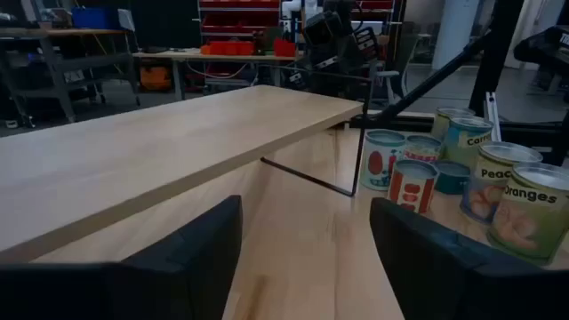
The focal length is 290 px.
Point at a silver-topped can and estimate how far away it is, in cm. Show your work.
Location: (500, 155)
Opposite edges: (463, 211), (517, 145)
Apparent size = sqrt((517 - 463)**2 + (211 - 145)**2) = 85 px
True size ~ 11.2 cm
Depth = focal length * true size / apparent size = 290 * 11.2 / 85 = 38.2 cm
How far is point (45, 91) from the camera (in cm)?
306.9
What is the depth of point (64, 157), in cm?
22.4
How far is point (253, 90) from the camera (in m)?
0.450
